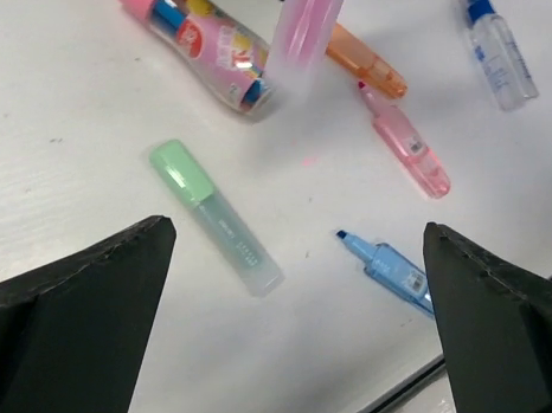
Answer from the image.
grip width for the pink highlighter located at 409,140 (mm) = 27
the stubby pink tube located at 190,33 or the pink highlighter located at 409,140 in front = stubby pink tube
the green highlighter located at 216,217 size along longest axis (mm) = 118
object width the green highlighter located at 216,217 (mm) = 23
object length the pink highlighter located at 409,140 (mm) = 116
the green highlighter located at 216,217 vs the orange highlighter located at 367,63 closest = green highlighter
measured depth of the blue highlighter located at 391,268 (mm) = 335
